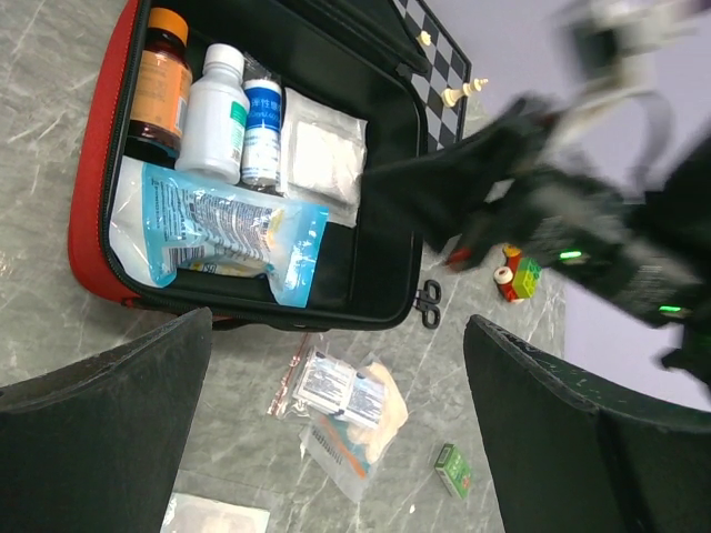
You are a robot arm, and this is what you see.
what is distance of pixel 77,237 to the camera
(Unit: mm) 260 mm
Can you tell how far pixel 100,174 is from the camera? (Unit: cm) 22.7 cm
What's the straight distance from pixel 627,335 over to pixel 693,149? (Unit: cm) 72.8 cm
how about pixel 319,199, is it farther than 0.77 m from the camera No
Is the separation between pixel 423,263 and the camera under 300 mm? No
